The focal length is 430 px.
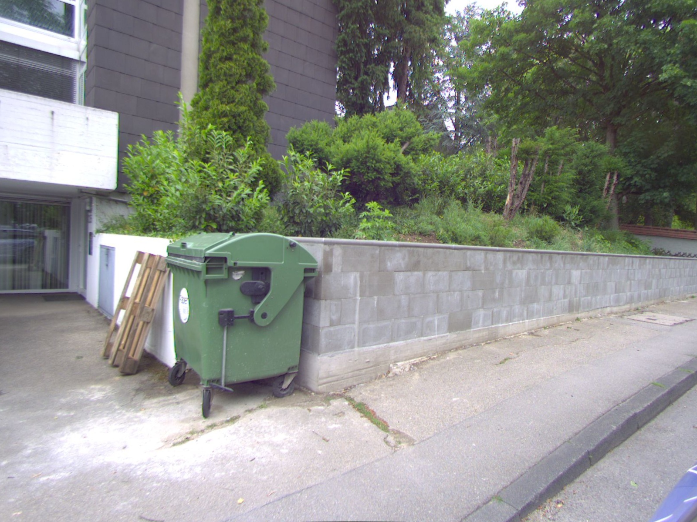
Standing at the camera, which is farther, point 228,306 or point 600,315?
point 600,315

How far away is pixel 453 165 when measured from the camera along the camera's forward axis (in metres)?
11.1

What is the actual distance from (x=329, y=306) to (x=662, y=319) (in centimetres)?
748

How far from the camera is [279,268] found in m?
3.63

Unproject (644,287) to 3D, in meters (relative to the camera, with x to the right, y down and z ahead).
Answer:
(6.94, 0.60, 10.05)

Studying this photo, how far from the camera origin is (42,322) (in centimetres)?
664

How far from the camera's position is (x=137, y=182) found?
6780 mm

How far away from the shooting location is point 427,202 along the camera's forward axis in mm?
8740

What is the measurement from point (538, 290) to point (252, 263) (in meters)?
5.00

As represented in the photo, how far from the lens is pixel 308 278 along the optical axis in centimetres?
394

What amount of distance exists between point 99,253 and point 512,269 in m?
6.96

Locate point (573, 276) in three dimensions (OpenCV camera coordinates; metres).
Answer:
(3.93, 0.26, 7.48)

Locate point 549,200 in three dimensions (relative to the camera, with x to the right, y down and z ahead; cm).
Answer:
(589, -171, 1252)

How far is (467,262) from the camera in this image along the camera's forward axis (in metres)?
5.51

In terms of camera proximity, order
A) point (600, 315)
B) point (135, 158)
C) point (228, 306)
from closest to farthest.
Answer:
point (228, 306) → point (135, 158) → point (600, 315)

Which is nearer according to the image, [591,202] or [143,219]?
[143,219]

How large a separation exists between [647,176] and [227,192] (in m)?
18.3

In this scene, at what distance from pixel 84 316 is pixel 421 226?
581 cm

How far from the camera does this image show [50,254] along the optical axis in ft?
32.4

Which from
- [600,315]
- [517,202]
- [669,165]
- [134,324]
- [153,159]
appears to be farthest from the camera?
[669,165]

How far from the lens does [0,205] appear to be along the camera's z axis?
9095 mm

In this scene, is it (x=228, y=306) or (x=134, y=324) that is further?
(x=134, y=324)

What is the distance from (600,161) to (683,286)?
4.34 m
